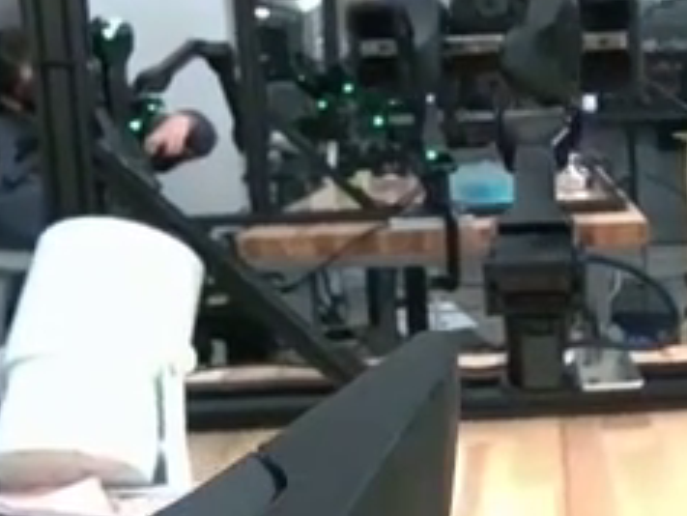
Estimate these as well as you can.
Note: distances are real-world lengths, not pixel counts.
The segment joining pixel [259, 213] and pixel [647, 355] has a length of 152.9 cm.
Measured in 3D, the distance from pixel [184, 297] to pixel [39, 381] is 9.5 cm.
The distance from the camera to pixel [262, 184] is 233.2 cm.
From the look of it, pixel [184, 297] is 63.8 cm from the camera.
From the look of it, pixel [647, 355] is 83.8 cm from the camera.
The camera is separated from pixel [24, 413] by 59.0 cm.
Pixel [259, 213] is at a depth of 228.3 cm.
